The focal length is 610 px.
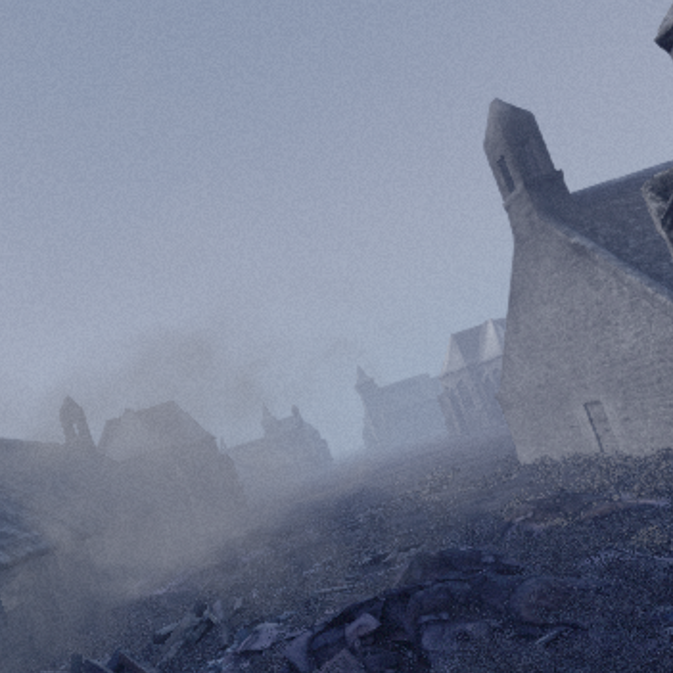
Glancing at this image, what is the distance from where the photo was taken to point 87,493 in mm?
27197

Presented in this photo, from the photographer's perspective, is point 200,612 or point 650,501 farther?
point 650,501

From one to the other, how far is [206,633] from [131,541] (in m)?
16.2

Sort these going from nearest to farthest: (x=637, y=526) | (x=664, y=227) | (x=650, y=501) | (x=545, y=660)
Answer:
(x=545, y=660) → (x=664, y=227) → (x=637, y=526) → (x=650, y=501)

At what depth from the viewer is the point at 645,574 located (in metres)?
8.83

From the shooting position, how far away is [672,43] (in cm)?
1096

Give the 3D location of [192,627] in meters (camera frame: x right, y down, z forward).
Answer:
(-2.81, 5.71, 11.13)

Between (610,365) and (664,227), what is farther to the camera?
(610,365)

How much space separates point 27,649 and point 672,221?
1582cm

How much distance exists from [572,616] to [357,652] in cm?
275

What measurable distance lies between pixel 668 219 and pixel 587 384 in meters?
12.9

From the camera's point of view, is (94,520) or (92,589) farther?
(94,520)

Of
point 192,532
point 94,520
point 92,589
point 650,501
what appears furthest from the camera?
point 192,532

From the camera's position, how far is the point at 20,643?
13.0 m

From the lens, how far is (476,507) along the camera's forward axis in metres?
20.3

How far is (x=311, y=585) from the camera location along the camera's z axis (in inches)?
532

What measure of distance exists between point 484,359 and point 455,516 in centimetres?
5858

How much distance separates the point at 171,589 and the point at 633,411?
52.6 ft

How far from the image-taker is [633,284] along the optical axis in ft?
60.7

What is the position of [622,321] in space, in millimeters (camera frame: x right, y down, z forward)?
(7882, -261, 19431)

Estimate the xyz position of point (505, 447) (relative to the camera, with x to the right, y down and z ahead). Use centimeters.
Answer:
(1026, 730, 4077)

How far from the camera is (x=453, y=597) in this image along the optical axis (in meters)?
8.66

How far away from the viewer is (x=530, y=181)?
75.5 feet
